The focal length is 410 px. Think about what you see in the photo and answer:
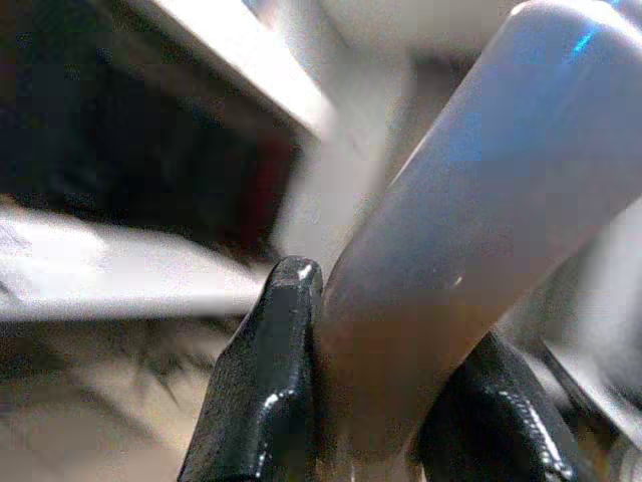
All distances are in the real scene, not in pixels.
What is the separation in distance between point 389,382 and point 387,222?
23 mm

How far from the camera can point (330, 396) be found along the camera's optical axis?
0.206ft

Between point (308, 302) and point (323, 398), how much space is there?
0.015m

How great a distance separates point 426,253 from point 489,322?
13 millimetres

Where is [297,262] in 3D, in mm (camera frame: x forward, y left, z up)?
(84, 5, -5)

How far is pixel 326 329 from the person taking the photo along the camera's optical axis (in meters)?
0.062

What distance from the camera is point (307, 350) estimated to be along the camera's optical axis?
0.060m

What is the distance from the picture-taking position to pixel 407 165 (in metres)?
0.060

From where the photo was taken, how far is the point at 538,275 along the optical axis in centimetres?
5.6

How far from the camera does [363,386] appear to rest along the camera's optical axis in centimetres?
6.0

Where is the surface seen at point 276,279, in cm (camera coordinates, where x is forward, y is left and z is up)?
(7.5, 0.8, -0.8)

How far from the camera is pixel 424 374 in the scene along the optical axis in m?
0.058

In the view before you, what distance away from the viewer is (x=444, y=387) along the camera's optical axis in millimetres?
61

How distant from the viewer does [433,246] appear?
5.5 cm

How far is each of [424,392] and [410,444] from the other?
0.037 feet

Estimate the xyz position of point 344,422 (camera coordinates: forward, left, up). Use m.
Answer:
(0.064, -0.004, -0.029)
